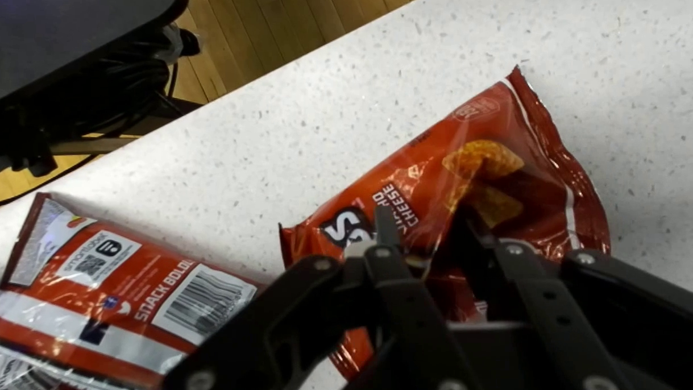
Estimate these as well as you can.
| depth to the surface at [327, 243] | 0.178 m. |
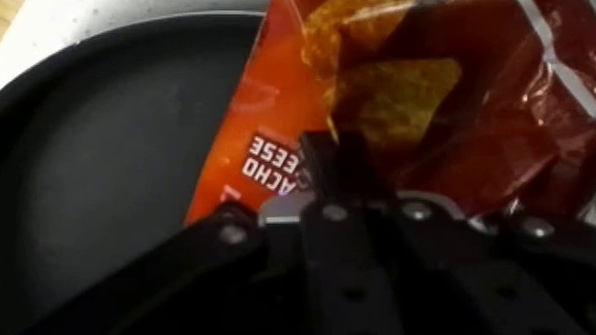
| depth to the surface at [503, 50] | 0.167 m. |
